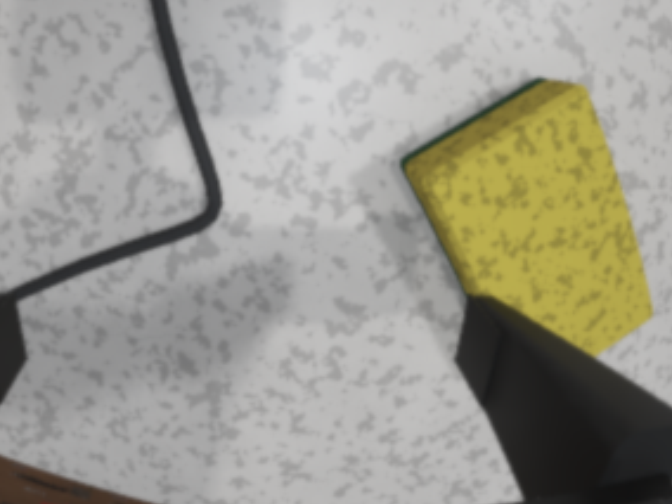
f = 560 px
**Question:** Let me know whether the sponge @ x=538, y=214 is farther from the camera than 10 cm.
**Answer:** yes

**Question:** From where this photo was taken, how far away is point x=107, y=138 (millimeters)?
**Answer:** Roughly 155 mm from the viewpoint.

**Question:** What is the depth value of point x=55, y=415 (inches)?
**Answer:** Its depth is about 7.3 in.

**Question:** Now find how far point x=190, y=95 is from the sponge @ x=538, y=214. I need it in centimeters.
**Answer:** About 10.4 cm.

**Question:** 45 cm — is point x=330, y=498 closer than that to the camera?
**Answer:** yes

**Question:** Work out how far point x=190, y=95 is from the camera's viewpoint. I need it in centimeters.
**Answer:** 15.1 cm from the camera.

